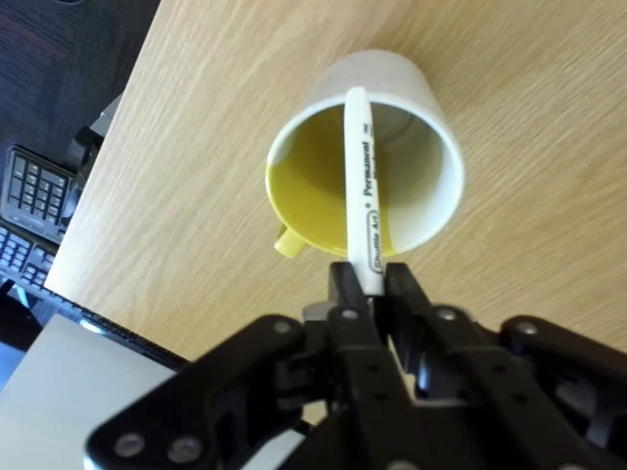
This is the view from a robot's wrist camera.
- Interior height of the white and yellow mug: 112 mm
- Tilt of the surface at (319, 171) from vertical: 9 degrees
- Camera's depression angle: 48 degrees
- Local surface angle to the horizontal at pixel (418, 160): 83 degrees
